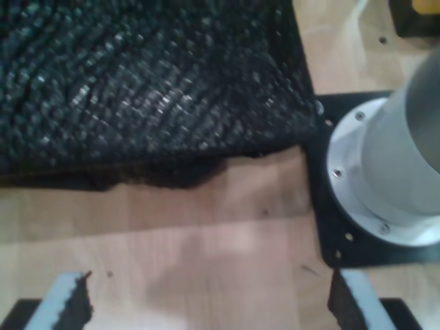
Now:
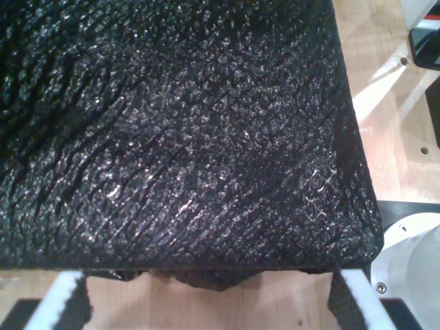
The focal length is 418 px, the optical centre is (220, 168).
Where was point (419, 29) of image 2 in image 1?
out of view
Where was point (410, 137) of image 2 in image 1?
[367, 28]
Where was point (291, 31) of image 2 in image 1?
out of view
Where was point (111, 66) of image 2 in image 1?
out of view
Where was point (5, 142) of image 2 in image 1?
out of view
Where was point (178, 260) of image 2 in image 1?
[125, 157]
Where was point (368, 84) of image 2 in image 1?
out of view
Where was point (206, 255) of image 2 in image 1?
[149, 150]
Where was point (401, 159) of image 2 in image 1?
[359, 52]
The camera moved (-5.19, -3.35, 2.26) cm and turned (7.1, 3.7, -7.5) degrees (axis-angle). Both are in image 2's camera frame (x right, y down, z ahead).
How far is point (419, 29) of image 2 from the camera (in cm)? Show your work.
Same point in image 1: out of view, so can't triangulate
Depth ≈ 44.0 cm
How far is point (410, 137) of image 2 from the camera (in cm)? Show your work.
Same point in image 1: (367, 28)
Lens distortion: small
Without the rotation = (367, 28) rotated by (-7.1, -3.7, 7.5) degrees = (346, 103)
Disparity in x = 346 - 410 = -64 px
Pixels from centre = 346 - 220 = 126 px
Depth = (focal length · move right - pixels from centre · move ahead) / disparity = (418 · (-5.19) - 126 · 2.26) / (-64) = (-2169.42 - 284.76) / (-64) = -2454.18 / (-64) = 38.3 cm
